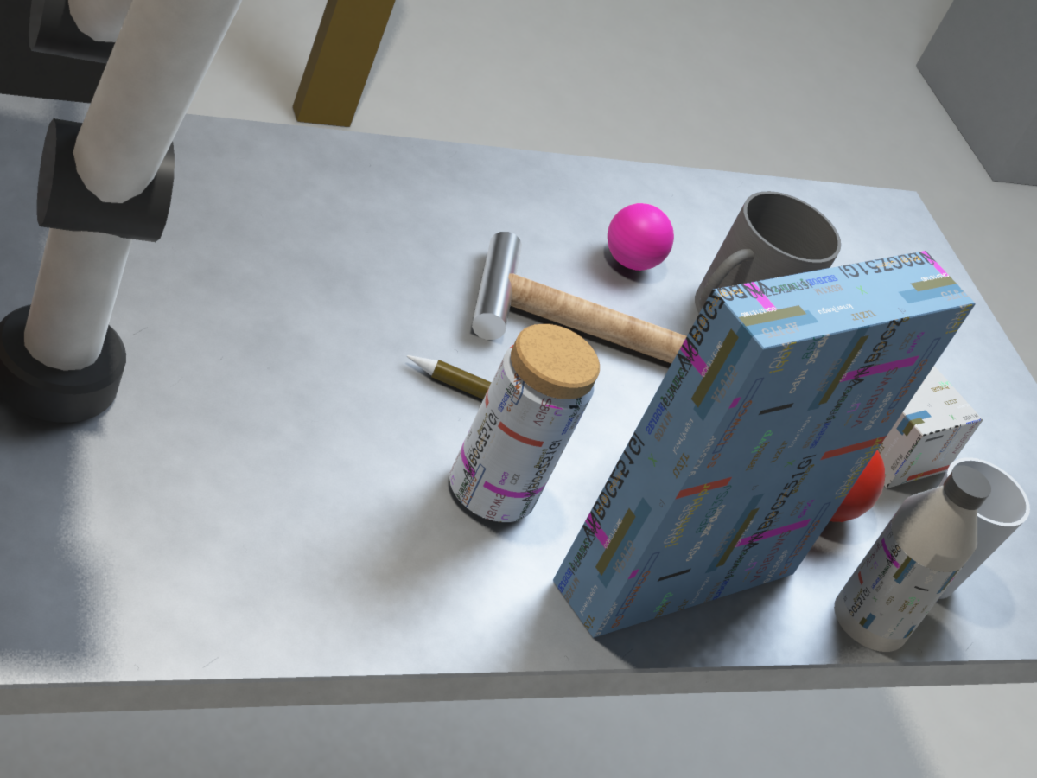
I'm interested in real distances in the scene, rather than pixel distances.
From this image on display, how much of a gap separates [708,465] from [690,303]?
1.436ft

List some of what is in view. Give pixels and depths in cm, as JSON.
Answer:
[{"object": "jar", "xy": [524, 423], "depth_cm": 129.3}, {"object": "box", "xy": [758, 435], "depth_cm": 122.1}]

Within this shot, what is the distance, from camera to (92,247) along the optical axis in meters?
1.204

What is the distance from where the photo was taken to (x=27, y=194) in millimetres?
1439

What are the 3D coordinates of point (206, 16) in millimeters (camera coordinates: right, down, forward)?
(-161, -192, 989)

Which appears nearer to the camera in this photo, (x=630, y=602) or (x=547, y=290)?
(x=630, y=602)

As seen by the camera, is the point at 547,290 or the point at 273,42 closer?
the point at 547,290

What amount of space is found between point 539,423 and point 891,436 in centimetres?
37.2

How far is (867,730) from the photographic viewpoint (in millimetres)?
2484

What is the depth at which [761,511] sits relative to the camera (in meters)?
1.313

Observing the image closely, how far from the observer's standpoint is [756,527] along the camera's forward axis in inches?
52.32

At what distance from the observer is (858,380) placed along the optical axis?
4.079ft

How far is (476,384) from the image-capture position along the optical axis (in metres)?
1.443

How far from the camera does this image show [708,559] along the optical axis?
4.343 feet

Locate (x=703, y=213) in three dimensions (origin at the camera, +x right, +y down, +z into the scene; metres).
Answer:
(0.168, -0.160, 1.740)

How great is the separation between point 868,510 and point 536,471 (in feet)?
0.973

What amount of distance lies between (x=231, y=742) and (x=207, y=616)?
3.140 feet
